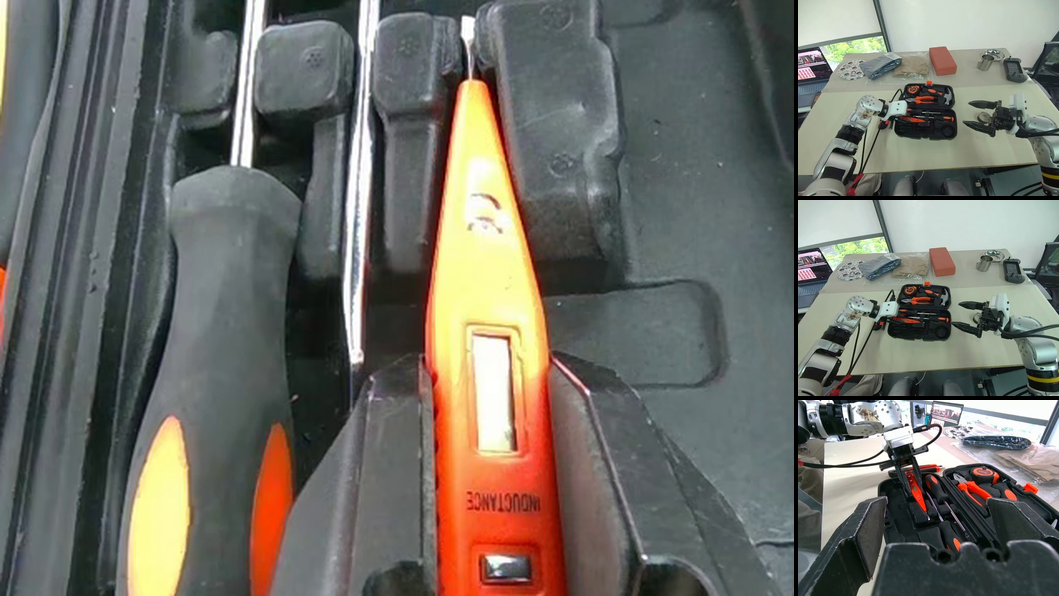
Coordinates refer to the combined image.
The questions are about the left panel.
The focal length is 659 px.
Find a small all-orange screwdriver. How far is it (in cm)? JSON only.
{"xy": [482, 376], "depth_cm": 8.9}
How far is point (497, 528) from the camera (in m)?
0.08
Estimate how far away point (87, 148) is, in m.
0.12
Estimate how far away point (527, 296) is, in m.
0.10
